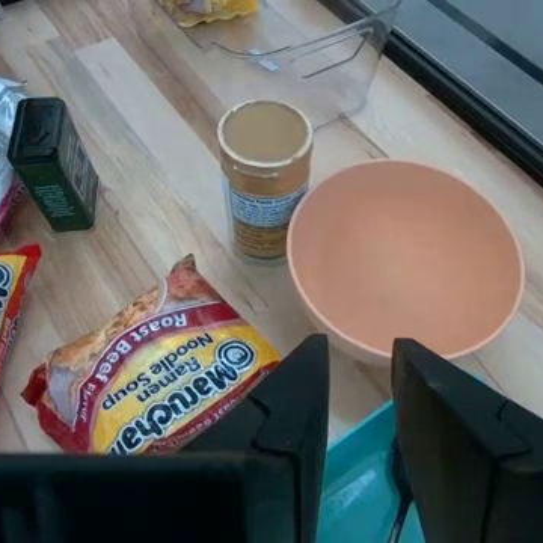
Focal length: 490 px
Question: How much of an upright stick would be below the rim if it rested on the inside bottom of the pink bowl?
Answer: Approximately 0.06 m.

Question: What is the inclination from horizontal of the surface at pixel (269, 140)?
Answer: Approximately 17 degrees.

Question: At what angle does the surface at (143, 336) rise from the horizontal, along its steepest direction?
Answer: Approximately 12 degrees.

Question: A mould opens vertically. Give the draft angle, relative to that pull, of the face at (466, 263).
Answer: Approximately 30 degrees.

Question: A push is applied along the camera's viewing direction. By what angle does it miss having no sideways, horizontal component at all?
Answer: Approximately 31 degrees.

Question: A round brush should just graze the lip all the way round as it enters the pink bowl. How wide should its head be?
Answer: Approximately 0.14 m.

